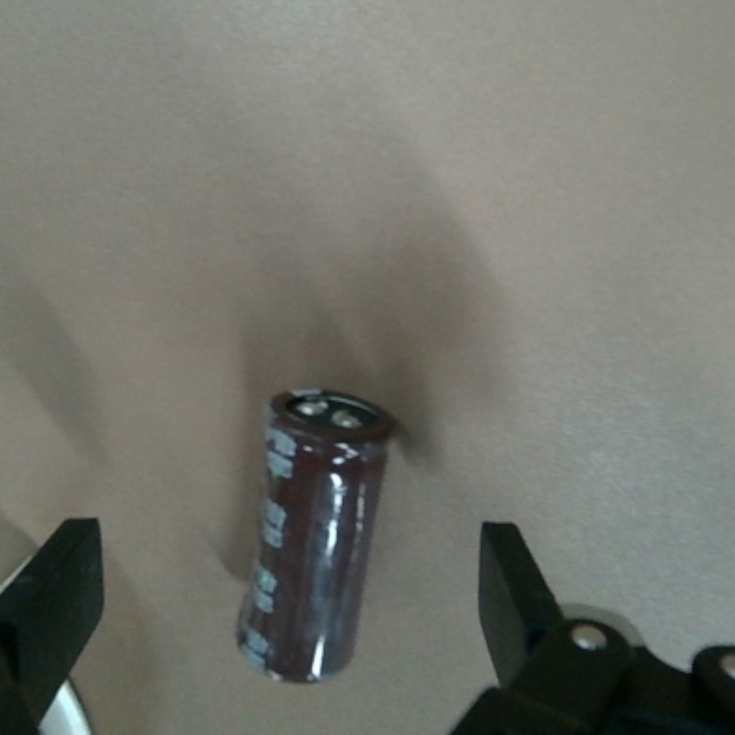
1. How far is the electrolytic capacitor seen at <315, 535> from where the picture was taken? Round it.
6 in
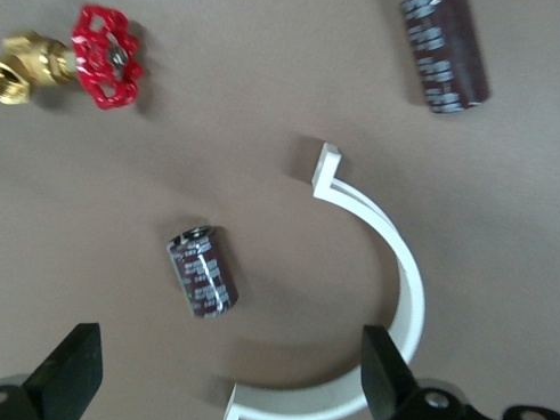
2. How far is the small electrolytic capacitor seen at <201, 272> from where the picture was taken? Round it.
10 in
